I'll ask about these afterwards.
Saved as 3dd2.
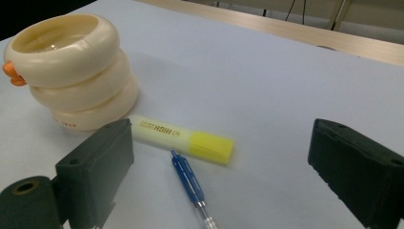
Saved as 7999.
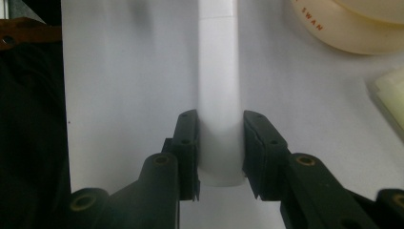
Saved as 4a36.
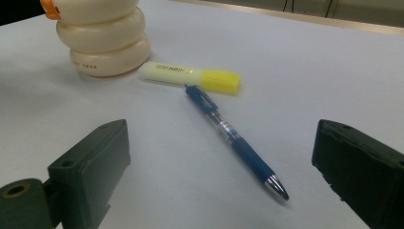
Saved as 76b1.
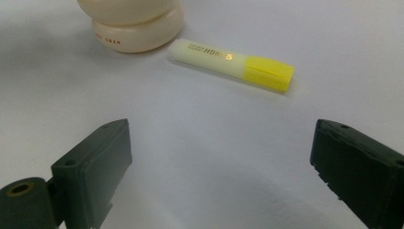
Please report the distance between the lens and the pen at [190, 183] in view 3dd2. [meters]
Roughly 0.174 m.
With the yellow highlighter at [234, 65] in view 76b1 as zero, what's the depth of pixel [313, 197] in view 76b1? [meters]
Close to -0.059 m.
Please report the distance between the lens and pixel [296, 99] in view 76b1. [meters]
That's 0.169 m.
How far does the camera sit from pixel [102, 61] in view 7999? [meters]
That's 0.166 m.
